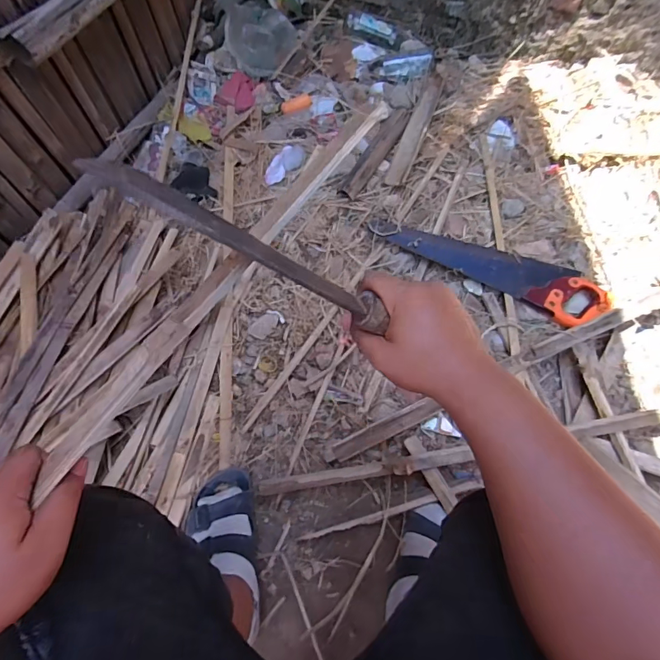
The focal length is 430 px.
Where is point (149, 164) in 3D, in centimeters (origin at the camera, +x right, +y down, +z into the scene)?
(-45.2, -41.4, 107.6)

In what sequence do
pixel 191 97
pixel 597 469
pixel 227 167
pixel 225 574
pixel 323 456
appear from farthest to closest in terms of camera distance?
pixel 191 97, pixel 227 167, pixel 323 456, pixel 225 574, pixel 597 469

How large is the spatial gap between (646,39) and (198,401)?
1375mm

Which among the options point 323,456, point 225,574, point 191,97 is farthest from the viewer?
point 191,97

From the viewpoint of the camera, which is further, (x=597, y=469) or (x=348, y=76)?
(x=348, y=76)

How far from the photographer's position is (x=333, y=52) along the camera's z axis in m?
1.187

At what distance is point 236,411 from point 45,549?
1.748ft

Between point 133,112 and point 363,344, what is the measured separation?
1.059m

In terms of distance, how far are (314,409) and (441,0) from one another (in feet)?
3.674

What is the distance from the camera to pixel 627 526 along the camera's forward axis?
0.923 ft

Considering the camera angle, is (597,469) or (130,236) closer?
(597,469)

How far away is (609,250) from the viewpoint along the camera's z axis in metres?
0.914

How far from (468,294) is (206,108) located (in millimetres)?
830

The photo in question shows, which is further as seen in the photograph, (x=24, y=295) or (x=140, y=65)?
(x=140, y=65)

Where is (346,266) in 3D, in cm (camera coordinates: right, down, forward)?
(3.6, -13.9, 94.2)

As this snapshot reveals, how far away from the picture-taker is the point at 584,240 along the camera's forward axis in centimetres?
92.6

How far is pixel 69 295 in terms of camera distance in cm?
81.9

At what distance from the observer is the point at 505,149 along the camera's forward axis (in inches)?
41.12

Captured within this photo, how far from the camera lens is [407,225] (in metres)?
0.973

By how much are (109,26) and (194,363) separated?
2.590ft

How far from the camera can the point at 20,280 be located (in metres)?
0.806

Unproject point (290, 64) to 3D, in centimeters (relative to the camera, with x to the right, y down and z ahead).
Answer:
(-10.8, -73.2, 118.5)

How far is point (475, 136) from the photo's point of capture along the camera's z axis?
3.471ft
